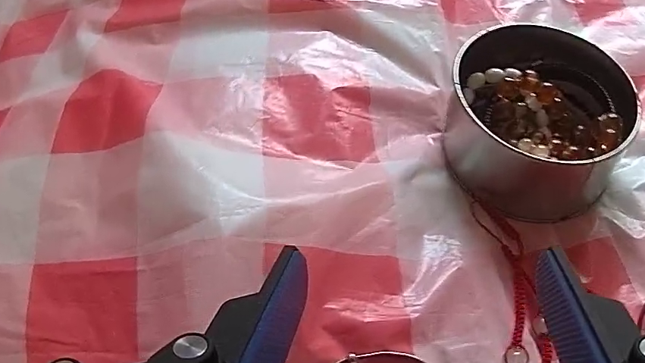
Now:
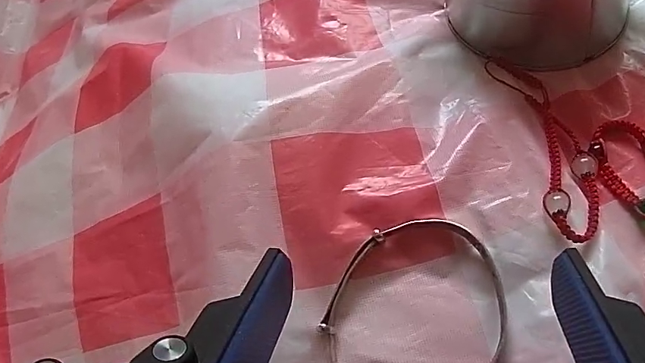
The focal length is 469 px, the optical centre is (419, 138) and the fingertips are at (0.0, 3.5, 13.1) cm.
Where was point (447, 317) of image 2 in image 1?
out of view
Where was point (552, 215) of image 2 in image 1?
out of view
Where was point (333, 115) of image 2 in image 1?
[328, 231]
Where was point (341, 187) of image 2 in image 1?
[323, 303]
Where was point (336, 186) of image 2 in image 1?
[319, 301]
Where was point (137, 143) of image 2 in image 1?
[119, 193]
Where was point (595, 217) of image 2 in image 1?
out of view
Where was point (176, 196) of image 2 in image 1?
[155, 267]
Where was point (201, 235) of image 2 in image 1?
[179, 317]
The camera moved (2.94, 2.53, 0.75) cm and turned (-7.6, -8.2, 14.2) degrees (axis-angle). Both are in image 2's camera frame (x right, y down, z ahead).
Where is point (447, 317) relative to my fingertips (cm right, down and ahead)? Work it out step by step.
Same point in image 1: out of view, so can't triangulate
Estimated depth ~ 14.1 cm
Right of the camera ~ 0.9 cm
Down from the camera ~ 5.7 cm
From the fingertips = (right, down, depth) - fingertips = (0.9, 5.7, 14.1) - (0.0, 3.5, 13.1) = (0.9, 2.2, 1.0) cm
Would the fingertips close on that exact spot? no
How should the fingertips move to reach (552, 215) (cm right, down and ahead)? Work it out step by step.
Same point in image 1: out of view, so can't triangulate
Estimated depth ~ 15.8 cm
Right of the camera ~ 4.7 cm
Down from the camera ~ 2.7 cm
From the fingertips = (right, down, depth) - fingertips = (4.7, 2.7, 15.8) - (0.0, 3.5, 13.1) = (4.7, -0.8, 2.7) cm
Would the fingertips close on that exact spot? no
